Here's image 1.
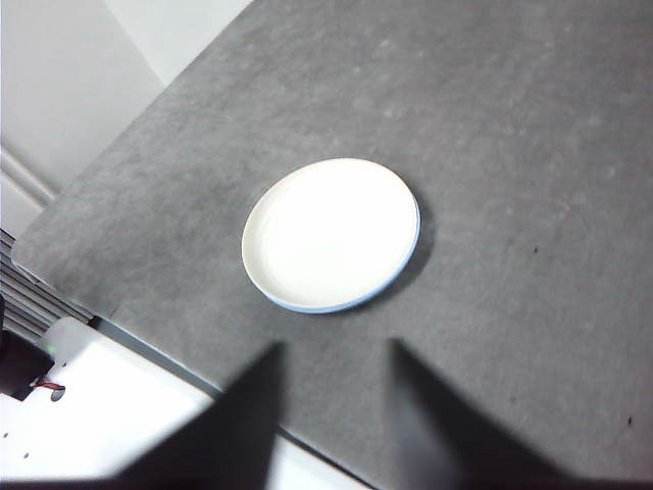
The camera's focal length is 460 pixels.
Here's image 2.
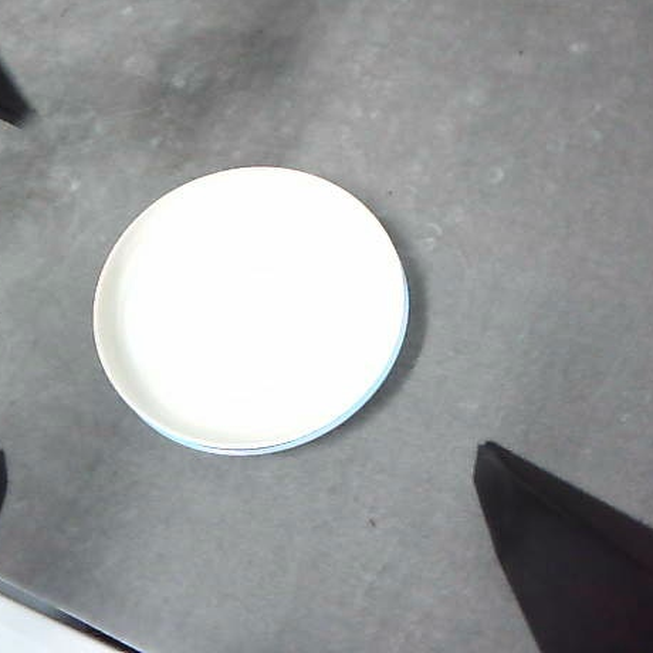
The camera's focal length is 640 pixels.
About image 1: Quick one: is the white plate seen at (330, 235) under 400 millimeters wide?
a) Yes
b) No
a)
